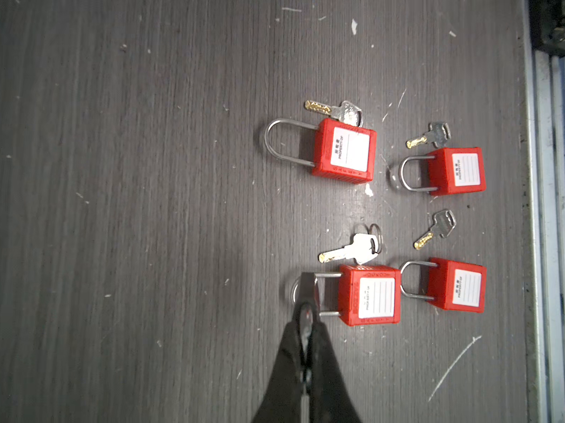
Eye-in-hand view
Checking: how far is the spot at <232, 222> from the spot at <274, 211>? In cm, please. 3.1 centimeters
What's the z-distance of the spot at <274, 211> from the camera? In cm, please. 18.3 centimeters
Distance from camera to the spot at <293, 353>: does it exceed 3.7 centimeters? yes
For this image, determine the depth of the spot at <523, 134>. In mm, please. 241 millimeters
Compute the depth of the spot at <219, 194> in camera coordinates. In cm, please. 17.6 centimeters
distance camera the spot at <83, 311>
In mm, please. 159 millimeters
